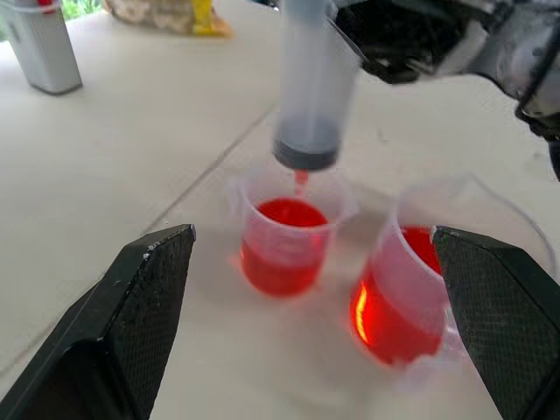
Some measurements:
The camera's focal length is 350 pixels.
point (190, 31) z-depth:
552 mm
direct distance point (262, 294)–point (427, 13):
208 mm
point (277, 199) z distance from camera:
264 mm
point (427, 13) camera range:
142 mm
true distance point (426, 19) to point (471, 258):
113 mm
est. distance point (51, 319) to point (277, 199):
179 mm
point (262, 294) depth estimate:
268 mm
